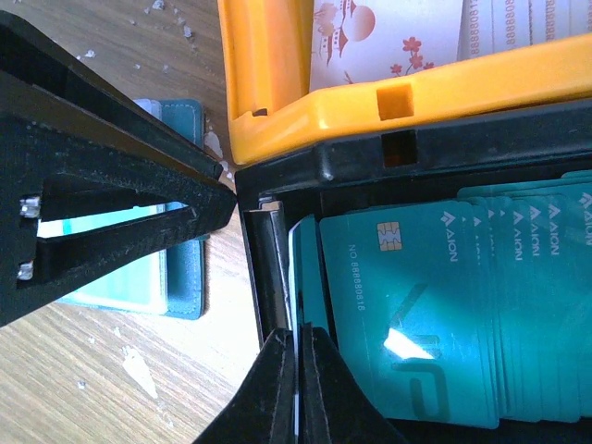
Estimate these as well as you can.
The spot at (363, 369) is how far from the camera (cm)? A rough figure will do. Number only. 15
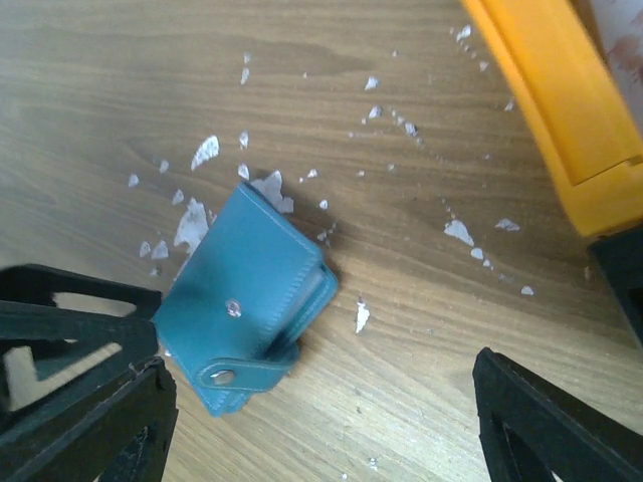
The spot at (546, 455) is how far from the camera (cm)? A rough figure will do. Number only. 6
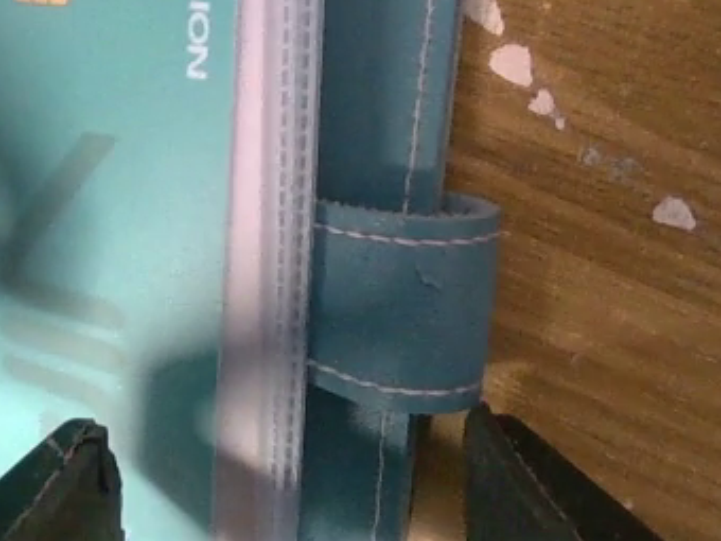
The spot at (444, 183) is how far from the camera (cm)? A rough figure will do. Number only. 10
